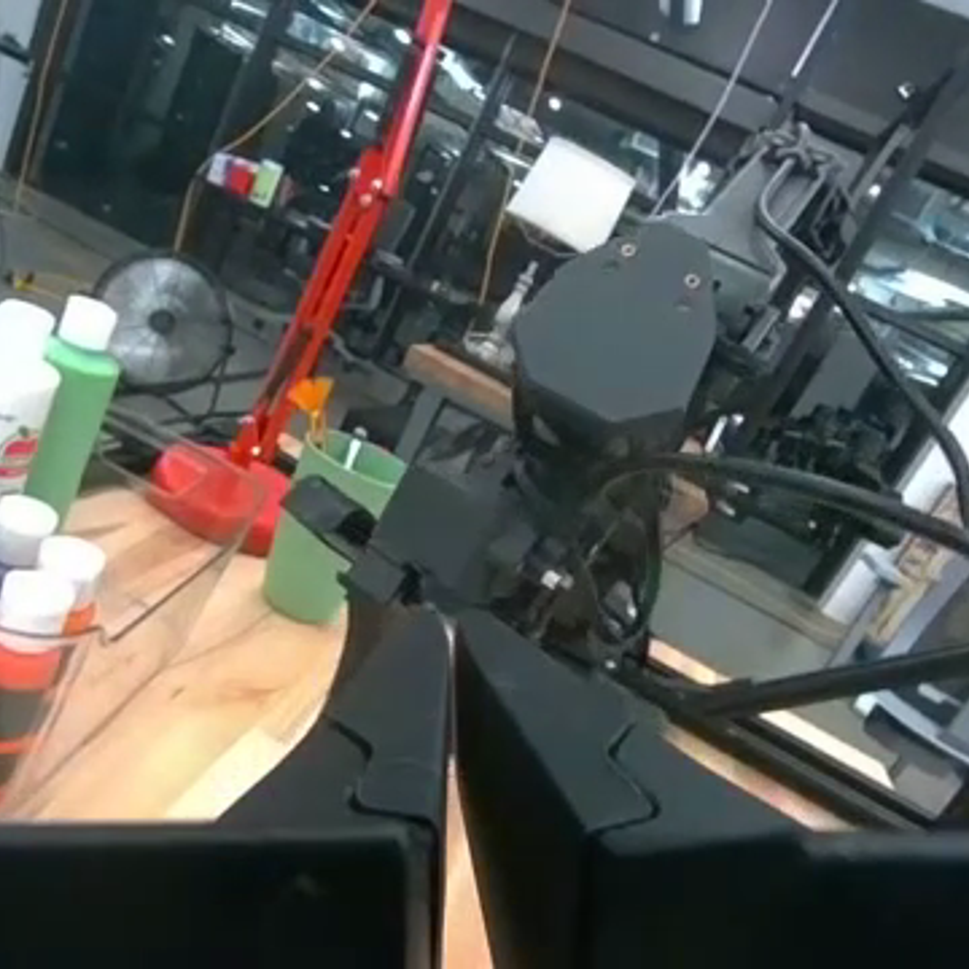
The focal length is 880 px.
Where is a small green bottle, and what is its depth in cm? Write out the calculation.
Pixel: (79, 359)
Edges: (59, 514), (93, 299)
Span in pixels = sqrt((93 - 59)**2 + (514 - 299)**2) = 218 px
Physical span ~ 12.5 cm
Depth = focal length * physical span / span in pixels = 880 * 12.5 / 218 = 50.5 cm
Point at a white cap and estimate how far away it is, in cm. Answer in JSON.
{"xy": [25, 520], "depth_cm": 36.9}
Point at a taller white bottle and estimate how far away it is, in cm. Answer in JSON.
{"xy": [1, 380], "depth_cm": 41.9}
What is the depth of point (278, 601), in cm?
62.2
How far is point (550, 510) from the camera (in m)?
0.316
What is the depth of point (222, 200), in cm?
427.1
